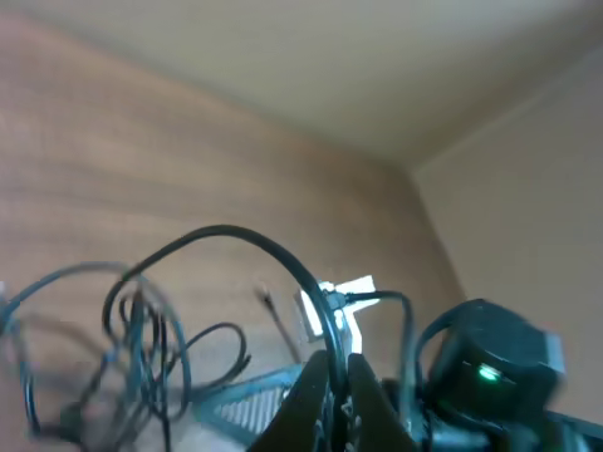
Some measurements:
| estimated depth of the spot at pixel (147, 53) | 57cm. |
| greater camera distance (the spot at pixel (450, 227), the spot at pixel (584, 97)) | The spot at pixel (450, 227). |
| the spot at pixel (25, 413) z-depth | 31cm. |
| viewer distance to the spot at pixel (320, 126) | 81cm. |
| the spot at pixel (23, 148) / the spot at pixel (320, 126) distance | 52cm. |
